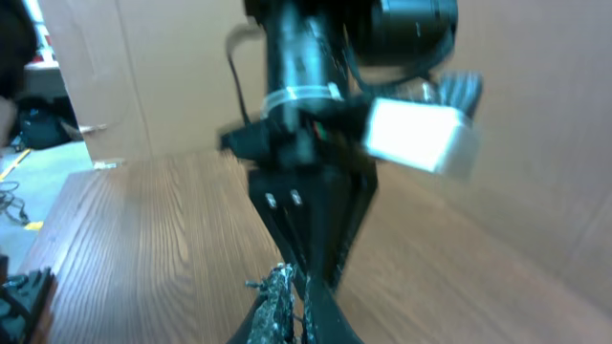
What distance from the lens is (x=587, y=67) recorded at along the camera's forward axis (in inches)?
16.26

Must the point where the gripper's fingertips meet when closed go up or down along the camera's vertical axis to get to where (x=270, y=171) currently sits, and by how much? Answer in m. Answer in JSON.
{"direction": "up", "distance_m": 0.034}

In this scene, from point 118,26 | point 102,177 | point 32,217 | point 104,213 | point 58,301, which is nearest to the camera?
point 58,301

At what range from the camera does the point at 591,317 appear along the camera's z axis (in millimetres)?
425

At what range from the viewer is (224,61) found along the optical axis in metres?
0.83

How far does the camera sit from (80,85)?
2.419 ft

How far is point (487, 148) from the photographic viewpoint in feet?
1.86

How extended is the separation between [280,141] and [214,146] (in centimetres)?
82.9

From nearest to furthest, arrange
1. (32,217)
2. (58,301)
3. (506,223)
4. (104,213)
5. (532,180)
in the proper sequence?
(58,301) → (532,180) → (506,223) → (104,213) → (32,217)

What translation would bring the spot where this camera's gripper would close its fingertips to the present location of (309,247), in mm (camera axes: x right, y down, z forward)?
(4, 10, 86)

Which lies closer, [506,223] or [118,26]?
[506,223]

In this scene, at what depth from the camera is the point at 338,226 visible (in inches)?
6.76

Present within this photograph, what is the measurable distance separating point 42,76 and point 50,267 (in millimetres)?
3159

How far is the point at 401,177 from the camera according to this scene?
30.38 inches

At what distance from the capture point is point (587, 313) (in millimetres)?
430

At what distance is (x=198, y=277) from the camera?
495 mm

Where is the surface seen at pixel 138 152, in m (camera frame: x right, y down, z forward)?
(-0.461, -0.050, 0.861)

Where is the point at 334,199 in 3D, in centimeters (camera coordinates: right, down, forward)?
(1.6, 1.5, 16.5)

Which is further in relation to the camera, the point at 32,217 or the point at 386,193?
the point at 32,217

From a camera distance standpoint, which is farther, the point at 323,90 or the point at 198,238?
the point at 198,238

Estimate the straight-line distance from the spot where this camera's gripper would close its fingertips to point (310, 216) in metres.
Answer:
0.08

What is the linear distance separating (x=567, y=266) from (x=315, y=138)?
53.6cm

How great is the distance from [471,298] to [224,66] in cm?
76.6

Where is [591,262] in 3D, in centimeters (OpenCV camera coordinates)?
(41.4, 13.2, 44.2)

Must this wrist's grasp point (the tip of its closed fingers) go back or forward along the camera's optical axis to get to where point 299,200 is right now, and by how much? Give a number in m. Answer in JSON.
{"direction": "forward", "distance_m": 0.082}

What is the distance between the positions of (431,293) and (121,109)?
2.680 ft

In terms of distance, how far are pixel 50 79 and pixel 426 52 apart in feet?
11.93
